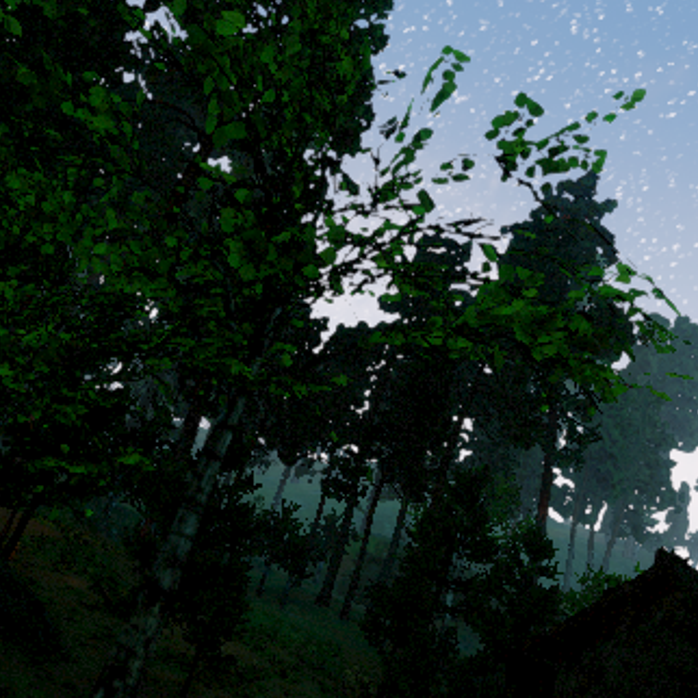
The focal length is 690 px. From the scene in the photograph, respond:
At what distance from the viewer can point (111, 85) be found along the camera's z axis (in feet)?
148

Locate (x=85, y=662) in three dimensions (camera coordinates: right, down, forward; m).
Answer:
(-6.46, 7.52, 17.30)

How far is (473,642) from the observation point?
79483 millimetres

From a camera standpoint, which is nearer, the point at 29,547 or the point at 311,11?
the point at 311,11

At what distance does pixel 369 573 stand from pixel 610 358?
35.4m

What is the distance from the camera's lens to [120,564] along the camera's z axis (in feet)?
110

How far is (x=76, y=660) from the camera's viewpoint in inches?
670

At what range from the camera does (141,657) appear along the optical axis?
35.7ft

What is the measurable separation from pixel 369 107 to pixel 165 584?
4304 cm

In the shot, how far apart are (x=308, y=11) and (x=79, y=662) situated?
1559 centimetres

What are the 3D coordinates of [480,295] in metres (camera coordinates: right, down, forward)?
(2.17, -0.95, 11.72)

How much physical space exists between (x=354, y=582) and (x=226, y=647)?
3093cm

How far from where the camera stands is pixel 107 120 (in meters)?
10.7

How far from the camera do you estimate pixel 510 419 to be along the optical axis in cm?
6932

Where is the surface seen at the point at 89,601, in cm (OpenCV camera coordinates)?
(-919, 876, 2486)

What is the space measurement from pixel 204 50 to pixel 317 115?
4279mm

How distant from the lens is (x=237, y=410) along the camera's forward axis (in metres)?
12.1

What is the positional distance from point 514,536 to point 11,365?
65.1 metres

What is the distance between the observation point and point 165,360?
29.7 ft
